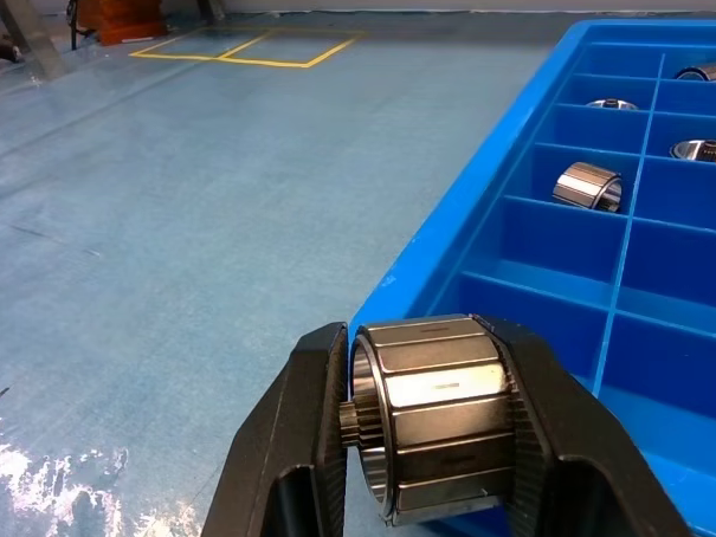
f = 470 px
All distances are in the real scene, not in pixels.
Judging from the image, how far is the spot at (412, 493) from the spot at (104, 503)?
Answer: 13.7 cm.
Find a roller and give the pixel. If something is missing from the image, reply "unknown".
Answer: (430, 414)
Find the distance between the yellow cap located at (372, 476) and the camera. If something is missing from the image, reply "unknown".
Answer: unknown
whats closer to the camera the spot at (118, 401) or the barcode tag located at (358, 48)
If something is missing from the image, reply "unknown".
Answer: unknown
